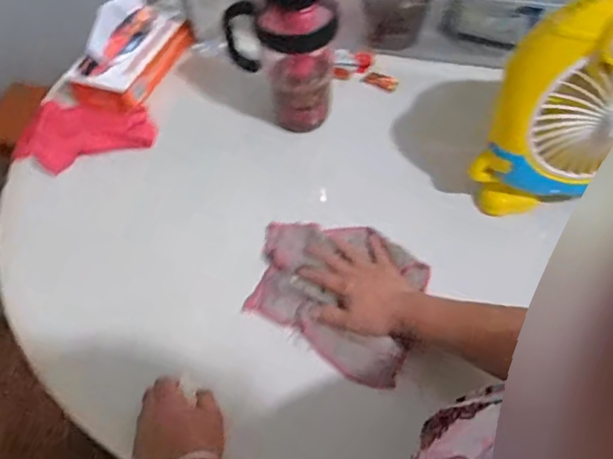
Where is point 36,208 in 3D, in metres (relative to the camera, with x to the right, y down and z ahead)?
(-0.381, -0.030, 0.789)

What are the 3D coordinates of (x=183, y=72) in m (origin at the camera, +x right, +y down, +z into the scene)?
(-0.192, -0.246, 0.873)

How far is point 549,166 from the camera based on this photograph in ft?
2.16

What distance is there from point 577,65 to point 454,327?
292mm

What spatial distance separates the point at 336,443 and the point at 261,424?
83mm

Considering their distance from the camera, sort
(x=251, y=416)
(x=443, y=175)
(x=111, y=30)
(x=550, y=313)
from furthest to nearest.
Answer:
1. (x=111, y=30)
2. (x=443, y=175)
3. (x=251, y=416)
4. (x=550, y=313)

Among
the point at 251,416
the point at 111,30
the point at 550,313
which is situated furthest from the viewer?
the point at 111,30

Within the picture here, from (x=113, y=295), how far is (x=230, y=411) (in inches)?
10.52

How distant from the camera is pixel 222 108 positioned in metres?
0.86

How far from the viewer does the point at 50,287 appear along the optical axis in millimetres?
737

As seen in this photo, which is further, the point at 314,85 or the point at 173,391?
the point at 314,85

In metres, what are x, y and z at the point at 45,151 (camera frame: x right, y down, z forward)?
(-0.382, -0.115, 0.819)

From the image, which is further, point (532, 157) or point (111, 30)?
point (111, 30)

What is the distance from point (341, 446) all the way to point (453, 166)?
388 millimetres

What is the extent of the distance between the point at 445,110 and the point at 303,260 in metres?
0.32

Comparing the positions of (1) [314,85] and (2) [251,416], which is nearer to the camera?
(2) [251,416]

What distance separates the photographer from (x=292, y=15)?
66.2cm

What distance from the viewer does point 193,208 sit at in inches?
32.31

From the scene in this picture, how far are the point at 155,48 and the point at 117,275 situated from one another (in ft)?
1.19

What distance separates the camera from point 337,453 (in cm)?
59.2

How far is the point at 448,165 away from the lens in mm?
756

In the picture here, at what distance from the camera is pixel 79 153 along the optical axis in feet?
2.69

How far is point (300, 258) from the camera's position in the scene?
68.3 cm
